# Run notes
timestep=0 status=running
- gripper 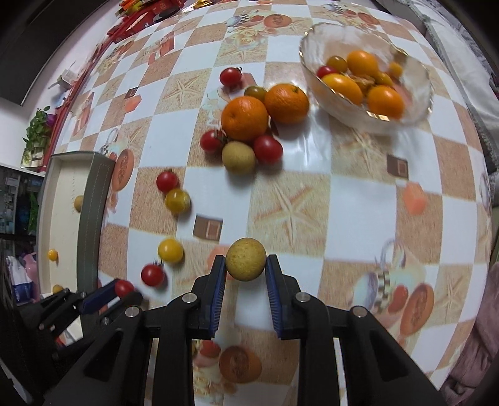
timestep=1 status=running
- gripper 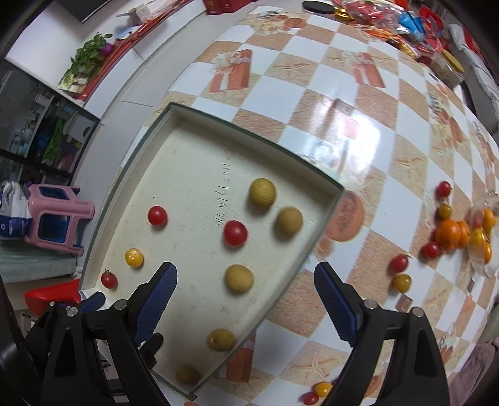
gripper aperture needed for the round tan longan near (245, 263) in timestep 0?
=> approx. 24 mm
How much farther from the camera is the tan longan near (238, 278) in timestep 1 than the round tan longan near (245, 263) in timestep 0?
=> 50 mm
